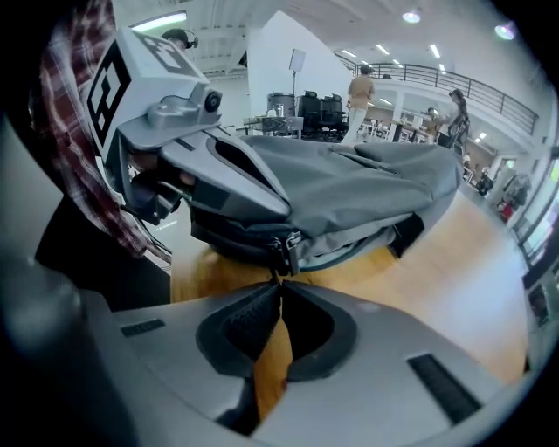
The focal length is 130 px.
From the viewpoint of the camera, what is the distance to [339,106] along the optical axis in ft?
7.963

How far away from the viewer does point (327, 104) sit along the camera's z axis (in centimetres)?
249.2

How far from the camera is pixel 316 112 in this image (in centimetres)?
251.2

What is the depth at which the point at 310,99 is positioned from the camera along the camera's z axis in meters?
2.343
